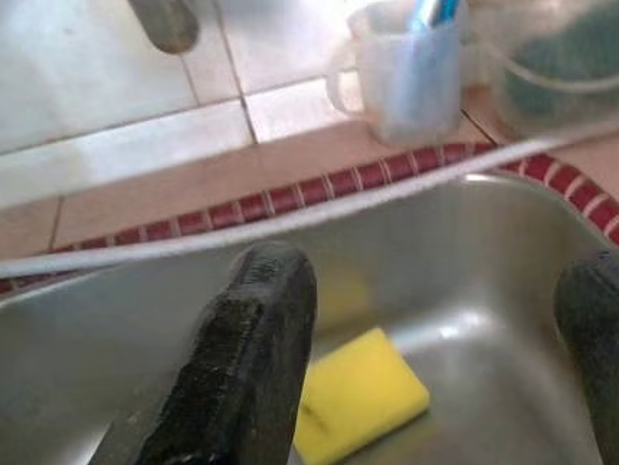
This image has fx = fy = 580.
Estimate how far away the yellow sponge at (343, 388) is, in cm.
40.2
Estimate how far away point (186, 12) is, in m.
0.290
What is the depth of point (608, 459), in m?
0.084
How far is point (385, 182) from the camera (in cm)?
36.9
